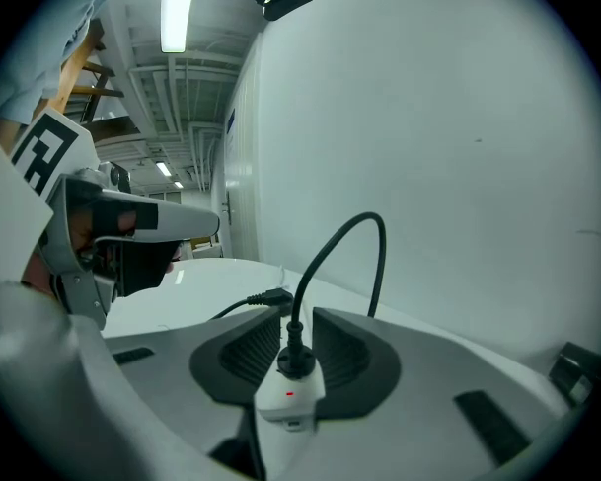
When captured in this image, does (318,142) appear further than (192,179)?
No

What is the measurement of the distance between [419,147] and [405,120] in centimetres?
4.4

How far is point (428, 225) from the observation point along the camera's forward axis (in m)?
0.148

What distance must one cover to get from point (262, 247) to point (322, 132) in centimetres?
47.2

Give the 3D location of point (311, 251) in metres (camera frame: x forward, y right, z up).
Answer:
(0.346, 0.025, -0.025)

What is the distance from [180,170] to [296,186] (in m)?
3.580

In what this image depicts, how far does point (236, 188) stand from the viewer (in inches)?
34.74

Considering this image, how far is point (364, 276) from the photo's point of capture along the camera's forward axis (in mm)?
237

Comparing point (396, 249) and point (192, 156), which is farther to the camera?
point (192, 156)

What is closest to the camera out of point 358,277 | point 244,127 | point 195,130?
point 358,277

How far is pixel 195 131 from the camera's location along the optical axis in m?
1.415

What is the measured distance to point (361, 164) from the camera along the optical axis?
0.684 ft

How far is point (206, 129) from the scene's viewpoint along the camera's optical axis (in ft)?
4.642

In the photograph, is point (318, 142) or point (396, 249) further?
point (318, 142)

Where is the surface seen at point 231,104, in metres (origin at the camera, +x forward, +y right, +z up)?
(0.936, -0.597, 1.181)

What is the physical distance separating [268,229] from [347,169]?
0.371 meters

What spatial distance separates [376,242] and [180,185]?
420.3 centimetres

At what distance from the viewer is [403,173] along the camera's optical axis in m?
0.162

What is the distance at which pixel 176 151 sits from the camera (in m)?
1.888

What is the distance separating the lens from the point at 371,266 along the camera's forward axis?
224mm

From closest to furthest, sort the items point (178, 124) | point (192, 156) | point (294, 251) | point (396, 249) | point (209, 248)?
point (396, 249) → point (294, 251) → point (178, 124) → point (192, 156) → point (209, 248)

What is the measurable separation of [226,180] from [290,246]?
44.61 inches

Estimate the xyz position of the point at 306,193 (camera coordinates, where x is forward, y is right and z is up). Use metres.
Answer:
(0.332, 0.014, 0.109)
